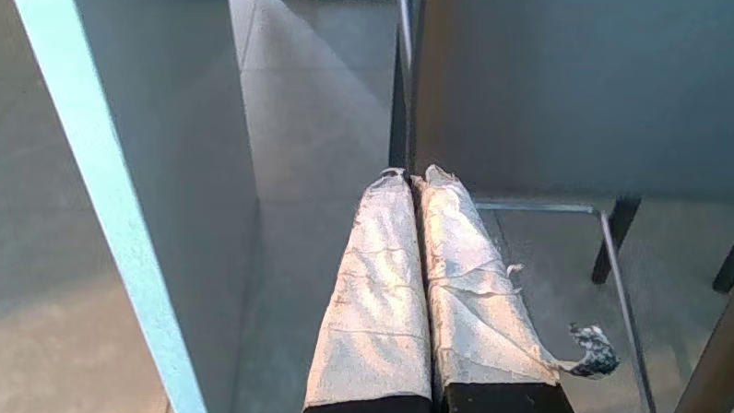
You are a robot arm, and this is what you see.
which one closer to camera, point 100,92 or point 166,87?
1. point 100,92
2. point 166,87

1

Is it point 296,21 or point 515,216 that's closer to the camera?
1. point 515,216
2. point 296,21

1

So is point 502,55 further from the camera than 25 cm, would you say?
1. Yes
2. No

1

